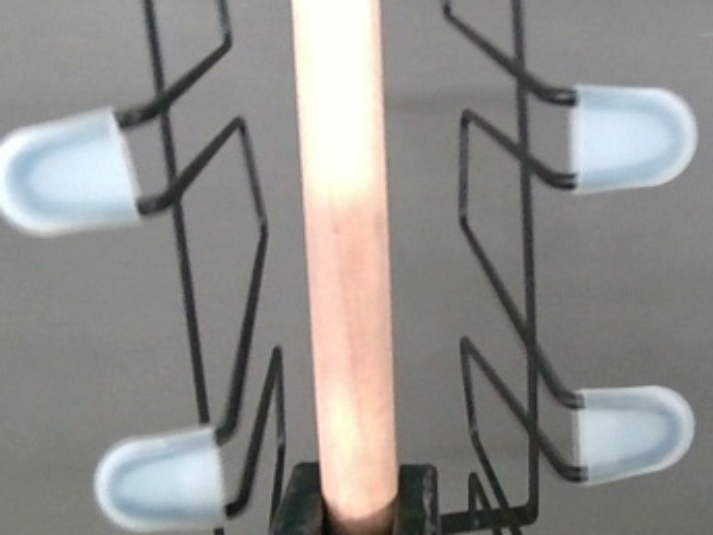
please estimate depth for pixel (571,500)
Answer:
60.4 cm
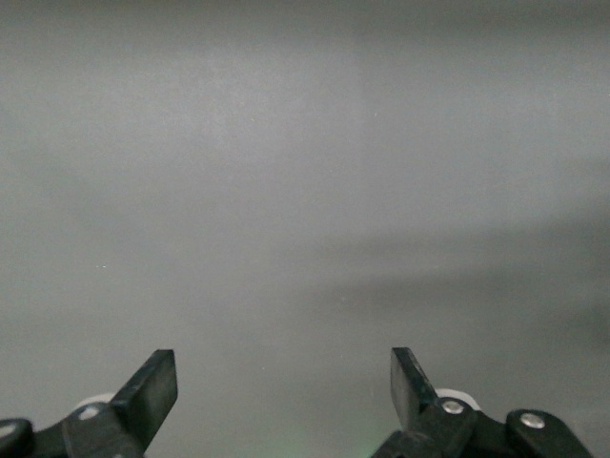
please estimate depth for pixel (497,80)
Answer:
53.8 cm
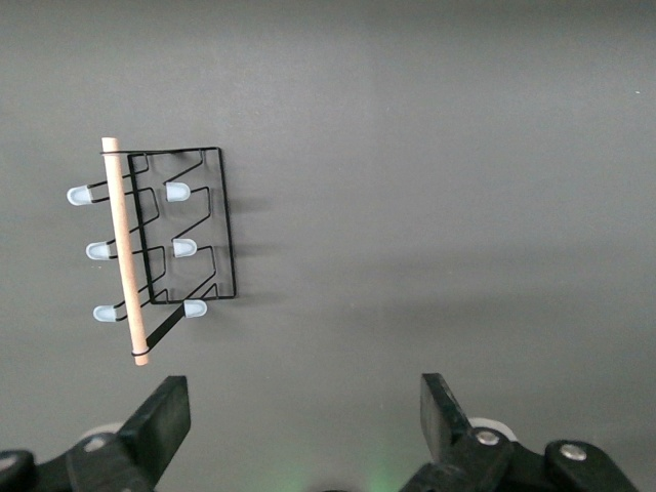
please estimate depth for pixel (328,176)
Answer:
57.5 cm
